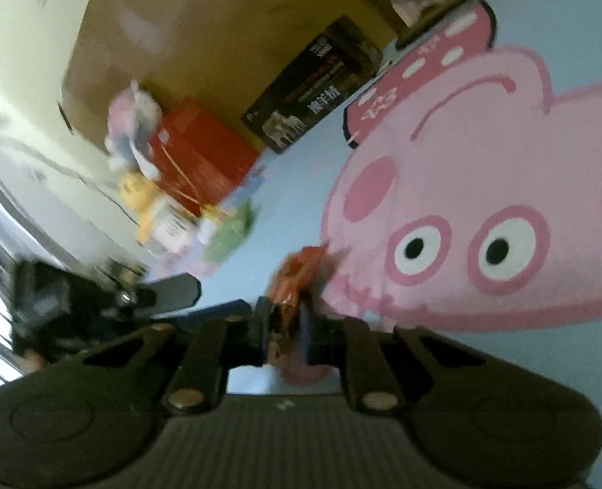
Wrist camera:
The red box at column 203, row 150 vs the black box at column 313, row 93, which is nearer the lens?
black box
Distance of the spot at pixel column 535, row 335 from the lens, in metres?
0.078
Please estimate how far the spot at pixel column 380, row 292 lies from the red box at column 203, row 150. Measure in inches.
20.3
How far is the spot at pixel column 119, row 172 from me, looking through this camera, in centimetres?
68.3
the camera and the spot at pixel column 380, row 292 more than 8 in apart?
No
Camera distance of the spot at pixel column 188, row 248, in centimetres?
60.8
